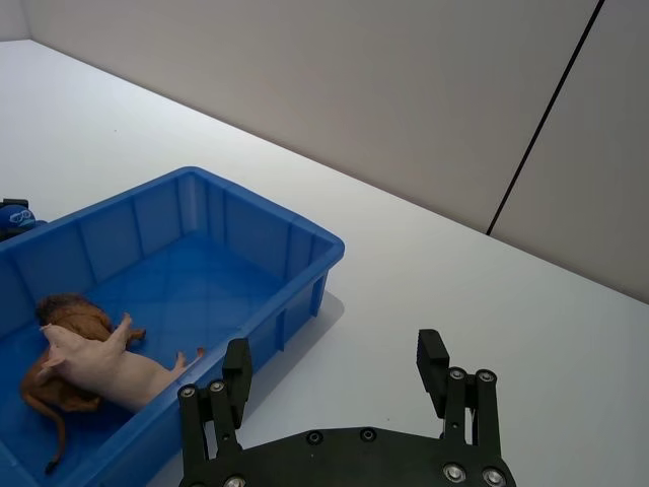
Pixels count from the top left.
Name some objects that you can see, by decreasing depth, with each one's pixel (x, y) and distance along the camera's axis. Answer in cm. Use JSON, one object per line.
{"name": "blue plastic bin", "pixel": [196, 257], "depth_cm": 37.7}
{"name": "brown toy lion", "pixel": [74, 312], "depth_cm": 26.6}
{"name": "pink toy pig", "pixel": [130, 380], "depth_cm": 23.7}

